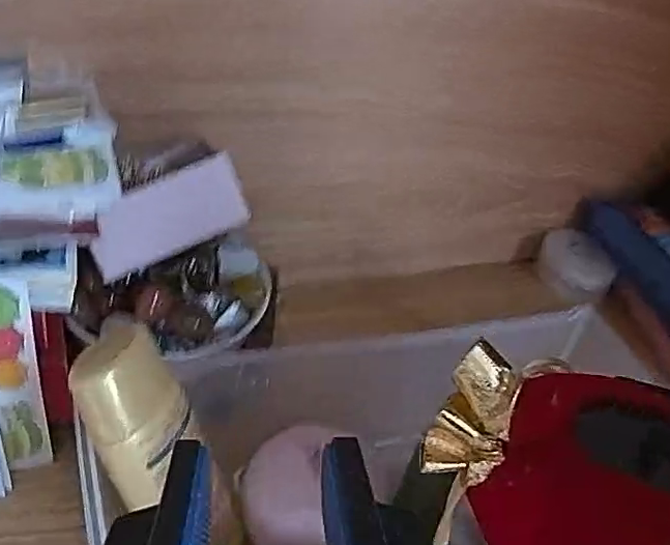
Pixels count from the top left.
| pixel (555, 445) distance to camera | 0.168 m |
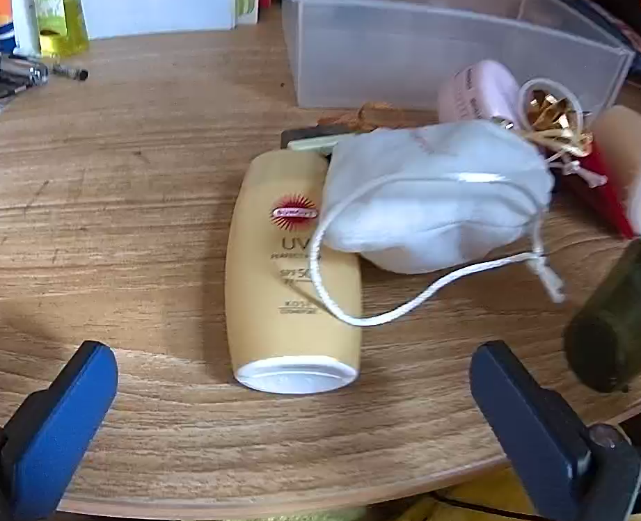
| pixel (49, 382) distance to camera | 0.126 m |
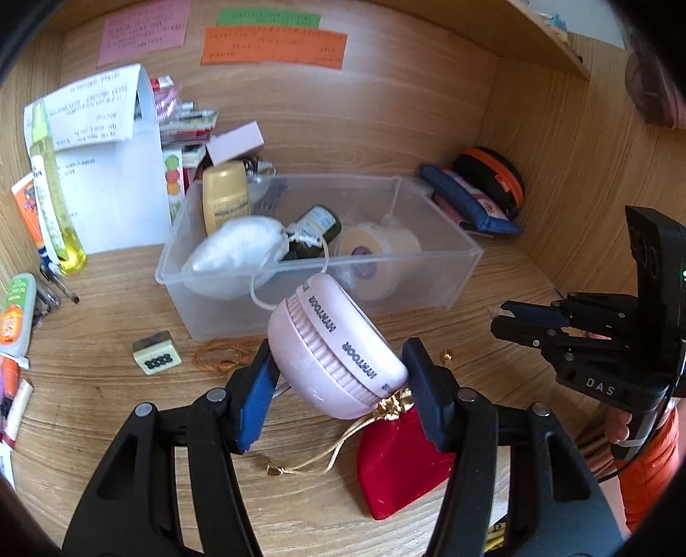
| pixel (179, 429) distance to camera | 0.060 m |
